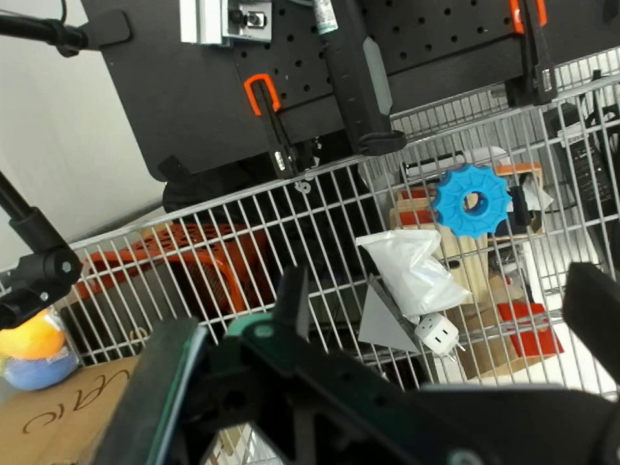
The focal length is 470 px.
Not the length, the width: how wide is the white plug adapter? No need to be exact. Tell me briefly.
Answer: Approximately 53 millimetres.
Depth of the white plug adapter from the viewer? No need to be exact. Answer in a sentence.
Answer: It's about 592 millimetres away.
